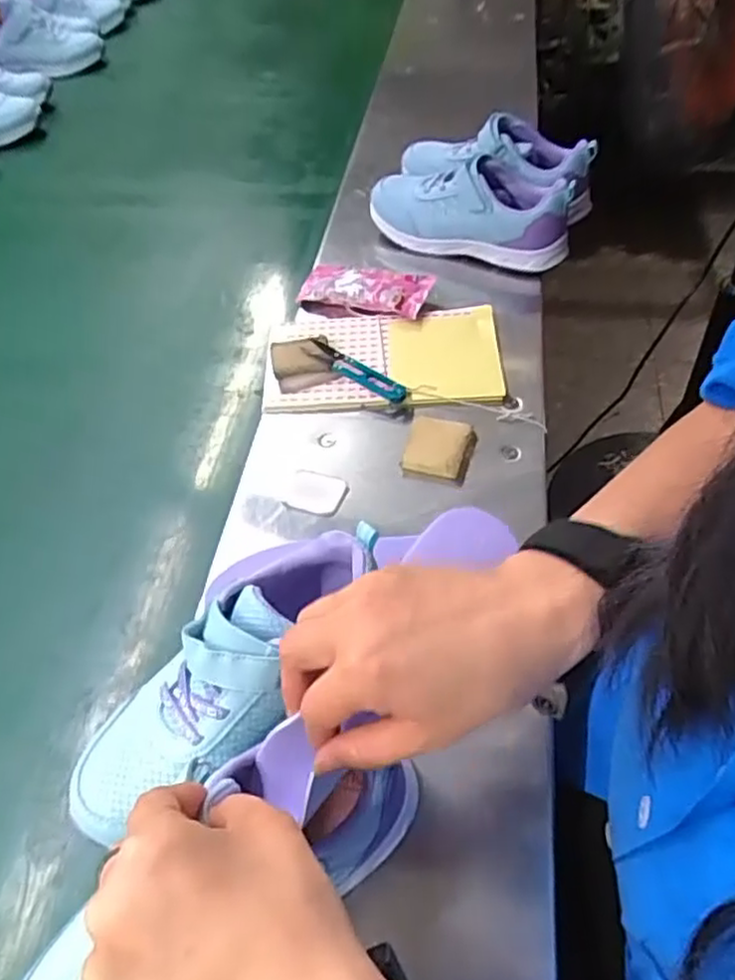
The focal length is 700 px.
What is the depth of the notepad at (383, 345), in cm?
64.0
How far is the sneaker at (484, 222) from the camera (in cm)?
73.7
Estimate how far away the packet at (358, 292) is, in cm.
69.7
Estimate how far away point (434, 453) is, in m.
0.562
